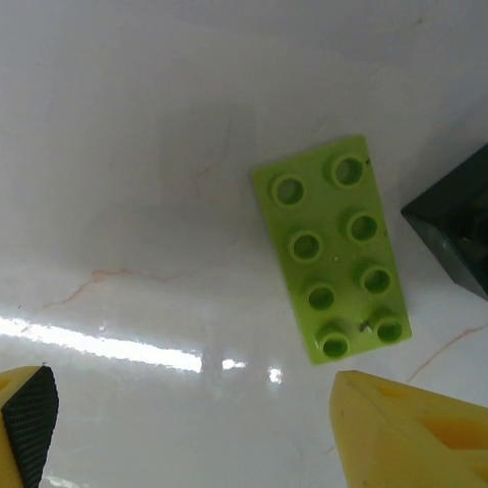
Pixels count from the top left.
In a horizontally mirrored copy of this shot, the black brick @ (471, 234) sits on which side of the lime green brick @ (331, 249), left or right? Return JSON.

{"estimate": "left"}

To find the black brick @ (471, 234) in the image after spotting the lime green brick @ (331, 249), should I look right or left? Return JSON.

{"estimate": "right"}

